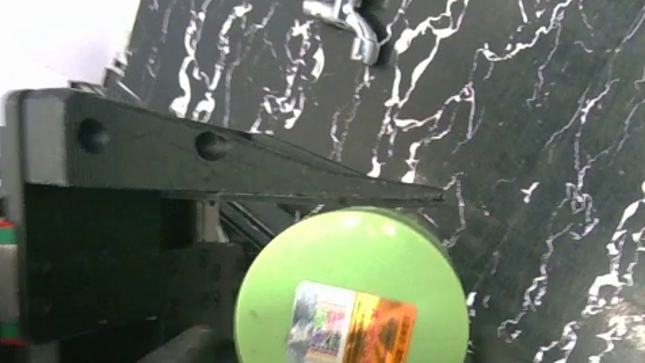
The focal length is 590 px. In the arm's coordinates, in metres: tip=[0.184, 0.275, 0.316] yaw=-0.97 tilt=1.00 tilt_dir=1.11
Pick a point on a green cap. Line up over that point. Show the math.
Green cap: pixel (350, 331)
Where the gripper would land: (341, 337)
Error right in the picture ≈ 0.018 m
Error up in the picture ≈ 0.006 m
Picture right, in the arm's axes = (cos(yaw), sin(yaw)) = (cos(-0.97), sin(-0.97)) = (0.565, -0.825)
Picture up, in the arm's axes = (-sin(yaw), cos(yaw)) = (0.825, 0.565)
Move = error right × picture right + error up × picture up = 0.018 × (0.565, -0.825) + 0.006 × (0.825, 0.565) = (0.015, -0.011) m
Goal = tip + move = (0.184, 0.275) + (0.015, -0.011) = (0.199, 0.264) m
Distance to move = √(0.015² + (-0.011)²) = 0.019 m
Lined up to begin with (within 0.02 m)? 0.019 < 0.02, so yes
